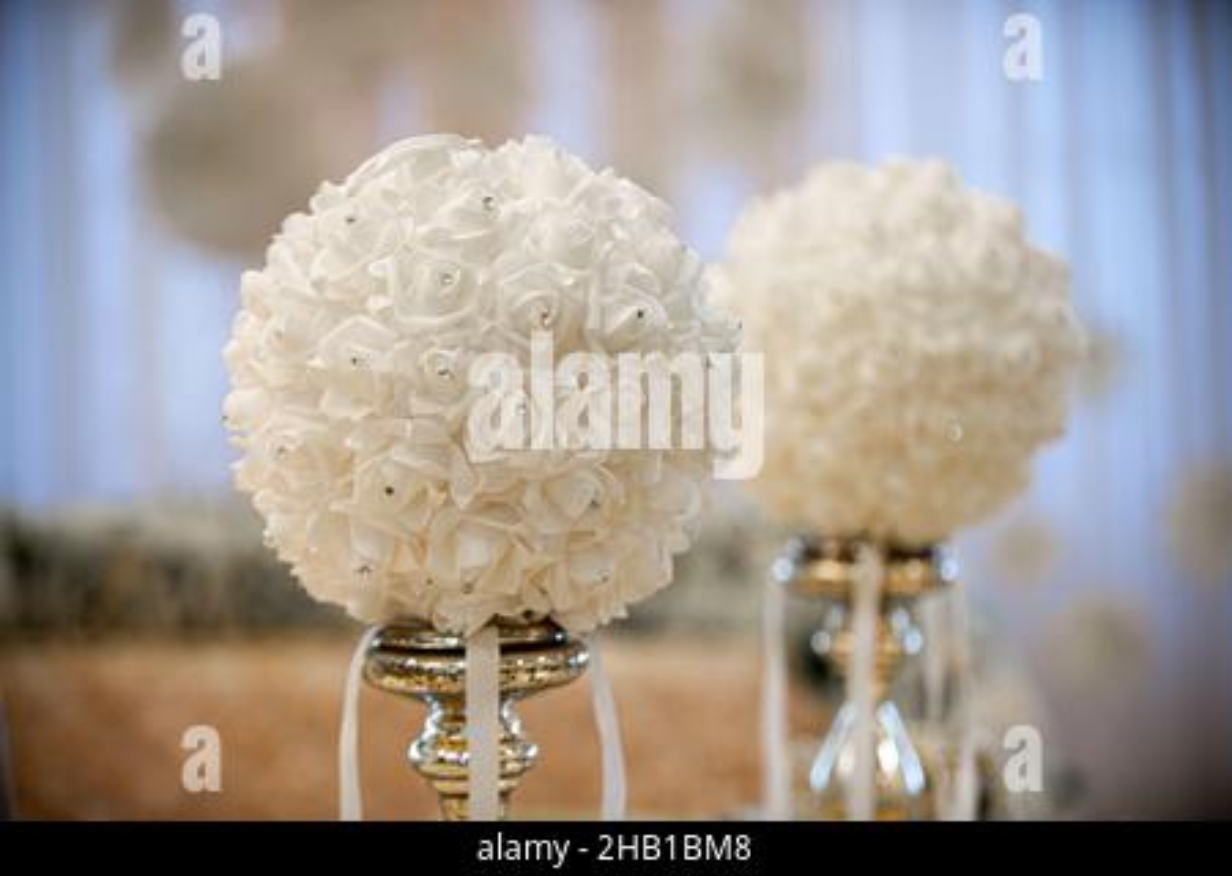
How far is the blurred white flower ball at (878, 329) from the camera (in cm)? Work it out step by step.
Endpoints: (900, 160), (900, 542)
Real size ≈ 30.8 cm
Size in the image = 542 - 160 = 382 px
Focal length ≈ 1470 px
Depth = focal length · real size / size in the image = 1470 · 30.8 / 382 = 118.5 cm
